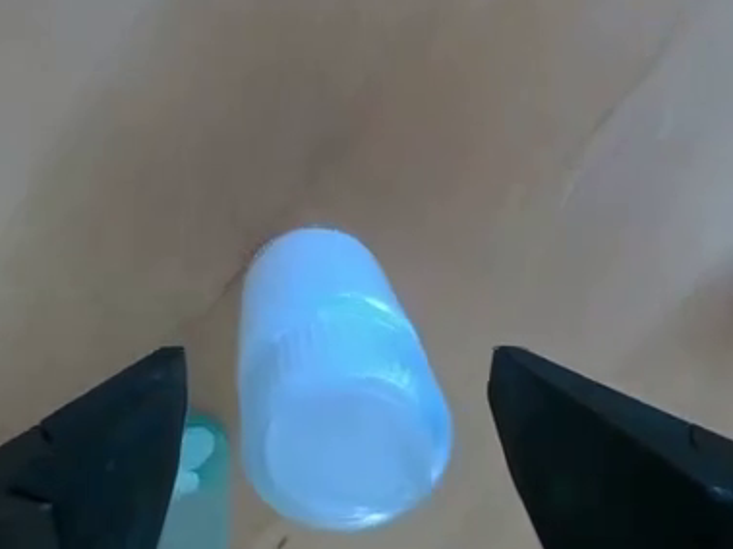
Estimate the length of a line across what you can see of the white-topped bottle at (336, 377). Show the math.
Actual size ≈ 3.0 cm
Endpoints: (238, 383), (431, 373)
Size in the image = √((431 − 238)² + (383 − 373)²) = 193 px
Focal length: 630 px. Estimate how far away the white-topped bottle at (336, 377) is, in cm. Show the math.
Distance from the camera = focal length × actual size ÷ size in the image = 630 × 3.0 ÷ 193 = 9.8 cm
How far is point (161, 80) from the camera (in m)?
0.132
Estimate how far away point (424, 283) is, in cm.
15.1
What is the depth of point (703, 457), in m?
0.064
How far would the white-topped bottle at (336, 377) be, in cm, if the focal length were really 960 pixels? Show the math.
Distance from the camera = focal length × actual size ÷ size in the image = 960 × 3.0 ÷ 193 = 14.9 cm
